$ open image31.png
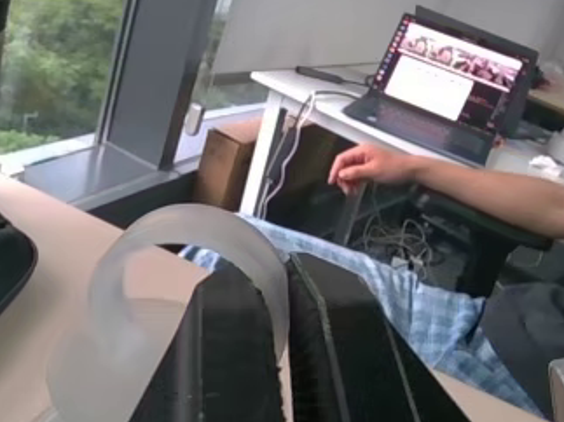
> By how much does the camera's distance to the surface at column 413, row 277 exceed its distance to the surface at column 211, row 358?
~936 millimetres
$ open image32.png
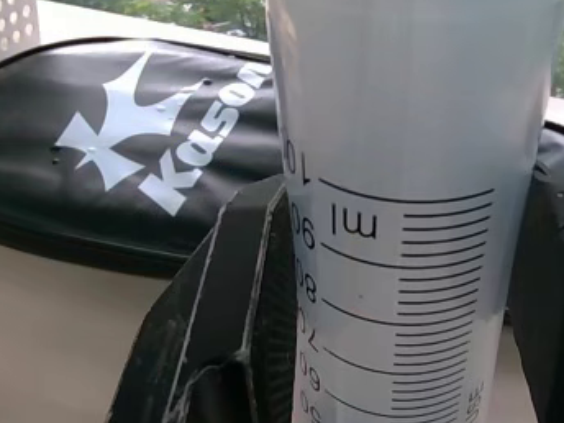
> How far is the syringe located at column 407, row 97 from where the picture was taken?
~70 millimetres
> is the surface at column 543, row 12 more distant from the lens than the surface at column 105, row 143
no
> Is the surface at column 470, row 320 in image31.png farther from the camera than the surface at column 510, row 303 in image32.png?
yes
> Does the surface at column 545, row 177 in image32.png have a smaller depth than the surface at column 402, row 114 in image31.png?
yes
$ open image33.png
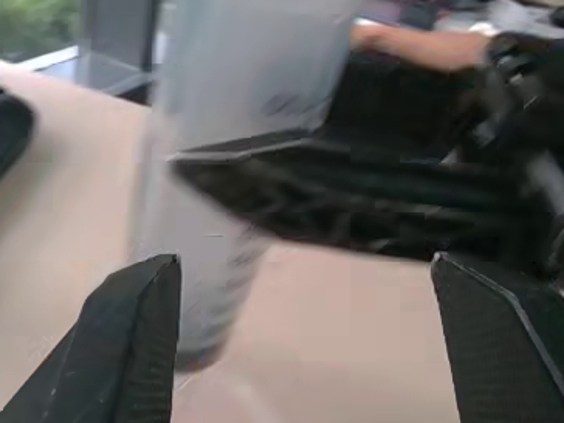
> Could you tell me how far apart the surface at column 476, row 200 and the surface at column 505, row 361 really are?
~56 millimetres
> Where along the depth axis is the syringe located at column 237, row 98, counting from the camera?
~131 millimetres
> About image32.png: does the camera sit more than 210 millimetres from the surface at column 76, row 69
yes
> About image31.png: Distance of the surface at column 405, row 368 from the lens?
~72 millimetres
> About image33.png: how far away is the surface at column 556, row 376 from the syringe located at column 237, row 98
~86 millimetres
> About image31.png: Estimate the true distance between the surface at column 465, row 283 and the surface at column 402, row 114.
~372 millimetres
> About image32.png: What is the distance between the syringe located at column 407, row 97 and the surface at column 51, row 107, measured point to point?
~333 millimetres
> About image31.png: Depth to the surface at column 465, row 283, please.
~1085 millimetres
